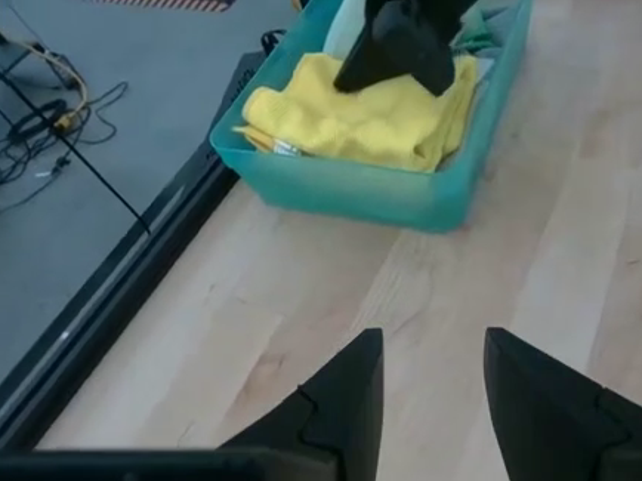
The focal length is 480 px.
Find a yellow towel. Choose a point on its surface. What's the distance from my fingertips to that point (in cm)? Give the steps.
Where the fingertips would meet: at (435, 353), depth ≈ 11.0 cm
Yellow towel: at (392, 126), depth ≈ 32.0 cm
Ahead = object depth − fingertip depth = 32.0 − 11.0 = 21.0 cm
Right of the fingertips ≈ -0.9 cm
Down from the fingertips ≈ -11.4 cm
Distance = √(ahead² + right² + down²) = √(21.0² + (-0.9)² + (-11.4)²) = 23.9 cm
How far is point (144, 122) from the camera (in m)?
2.029
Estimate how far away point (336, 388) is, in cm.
7.5
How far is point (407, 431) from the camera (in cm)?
26.4
